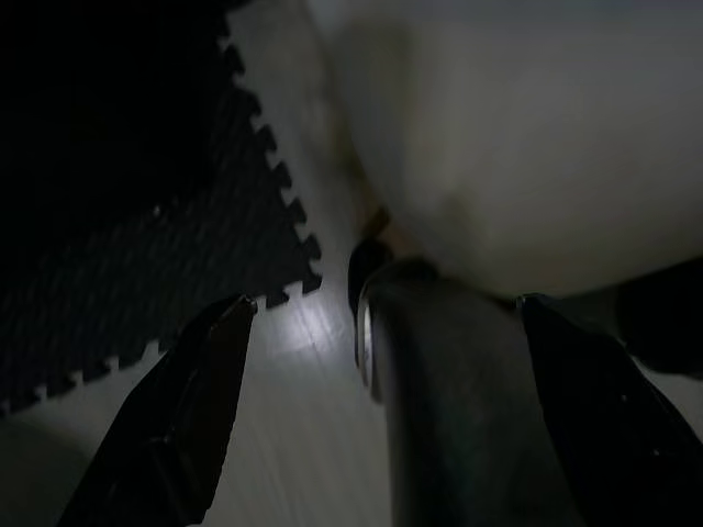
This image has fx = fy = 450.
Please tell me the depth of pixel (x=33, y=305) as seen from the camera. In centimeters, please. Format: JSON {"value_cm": 58.1}
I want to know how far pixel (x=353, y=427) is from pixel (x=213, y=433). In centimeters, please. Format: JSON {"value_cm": 58.3}
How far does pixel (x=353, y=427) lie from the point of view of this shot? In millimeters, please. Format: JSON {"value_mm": 628}
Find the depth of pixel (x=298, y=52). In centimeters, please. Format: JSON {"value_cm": 60.1}
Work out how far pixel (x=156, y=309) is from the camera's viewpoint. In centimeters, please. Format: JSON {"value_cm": 58.7}
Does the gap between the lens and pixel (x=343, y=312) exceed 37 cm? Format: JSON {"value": true}
